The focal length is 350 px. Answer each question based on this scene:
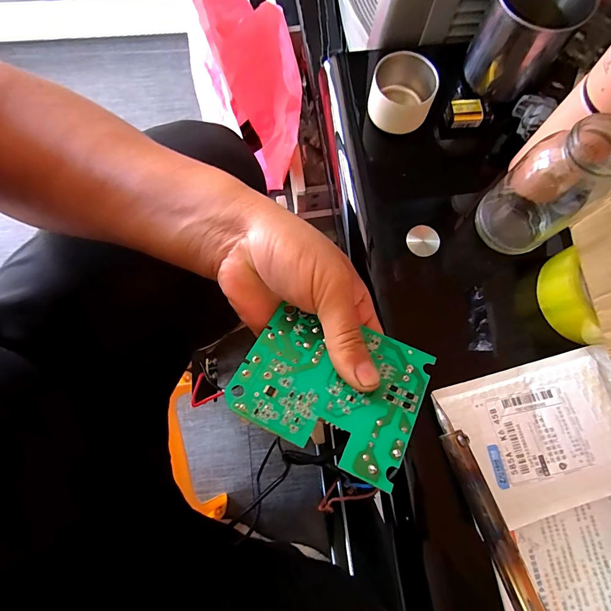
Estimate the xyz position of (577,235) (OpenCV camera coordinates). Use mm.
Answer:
(246, -62, 307)

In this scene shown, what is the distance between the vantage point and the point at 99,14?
2.999ft

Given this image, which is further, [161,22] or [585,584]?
[161,22]

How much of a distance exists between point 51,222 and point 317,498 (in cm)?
61.7

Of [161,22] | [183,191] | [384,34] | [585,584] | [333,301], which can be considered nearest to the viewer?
[333,301]

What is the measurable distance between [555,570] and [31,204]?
50.4cm

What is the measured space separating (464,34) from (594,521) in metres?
0.534

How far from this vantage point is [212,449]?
680 millimetres

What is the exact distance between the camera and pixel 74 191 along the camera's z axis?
0.765ft

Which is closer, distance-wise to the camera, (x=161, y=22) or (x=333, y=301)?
(x=333, y=301)

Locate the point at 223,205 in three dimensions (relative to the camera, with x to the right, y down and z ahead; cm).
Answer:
(-4.8, -5.8, 21.0)

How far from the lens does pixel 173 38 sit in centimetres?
93.8

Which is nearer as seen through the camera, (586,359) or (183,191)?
(183,191)

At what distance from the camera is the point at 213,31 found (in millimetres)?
497

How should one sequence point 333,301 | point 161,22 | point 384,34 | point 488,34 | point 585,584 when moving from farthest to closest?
point 161,22
point 384,34
point 488,34
point 585,584
point 333,301

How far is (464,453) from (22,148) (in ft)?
1.014

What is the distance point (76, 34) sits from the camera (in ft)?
3.085

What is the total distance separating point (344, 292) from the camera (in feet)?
0.622

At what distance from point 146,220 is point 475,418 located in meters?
0.305

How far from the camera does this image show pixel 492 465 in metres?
0.282

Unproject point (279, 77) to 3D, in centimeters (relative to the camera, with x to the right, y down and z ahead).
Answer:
(-4.1, -36.4, 58.3)

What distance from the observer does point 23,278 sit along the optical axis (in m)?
0.313

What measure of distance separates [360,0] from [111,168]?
16.91 inches
